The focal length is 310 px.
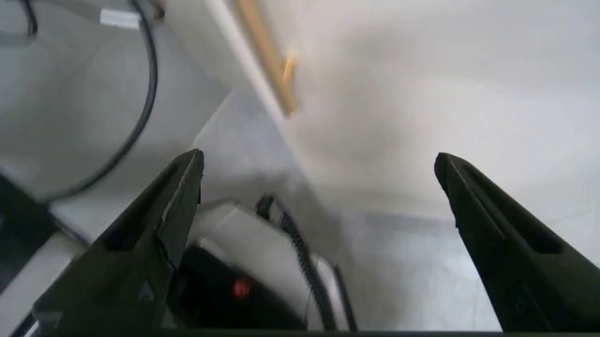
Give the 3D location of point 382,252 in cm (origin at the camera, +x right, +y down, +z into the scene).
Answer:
(19.9, 20.3, 72.5)

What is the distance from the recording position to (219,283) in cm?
56.7

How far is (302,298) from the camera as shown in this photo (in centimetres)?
57.4

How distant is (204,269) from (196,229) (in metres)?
0.082

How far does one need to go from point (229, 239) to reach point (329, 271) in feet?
0.681

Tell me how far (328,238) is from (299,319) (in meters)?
0.243

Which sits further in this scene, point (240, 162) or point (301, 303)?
point (240, 162)

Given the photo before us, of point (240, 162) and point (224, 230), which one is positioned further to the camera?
point (240, 162)

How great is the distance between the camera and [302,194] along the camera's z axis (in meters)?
0.810

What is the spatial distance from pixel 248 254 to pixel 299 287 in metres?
0.116

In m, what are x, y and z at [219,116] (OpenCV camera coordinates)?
(-0.238, -0.153, 0.935)

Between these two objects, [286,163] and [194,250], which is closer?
[194,250]

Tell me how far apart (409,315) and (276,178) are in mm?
461

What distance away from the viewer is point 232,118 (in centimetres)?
91.9

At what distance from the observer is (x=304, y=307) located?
56.8 cm

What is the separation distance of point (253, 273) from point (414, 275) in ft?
1.214

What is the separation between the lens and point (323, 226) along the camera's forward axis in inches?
30.57

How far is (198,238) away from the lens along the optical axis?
0.602 metres

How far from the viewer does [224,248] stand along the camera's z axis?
1.966 ft

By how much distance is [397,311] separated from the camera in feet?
2.263

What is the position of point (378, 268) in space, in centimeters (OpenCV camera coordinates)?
(18.8, 23.9, 71.9)
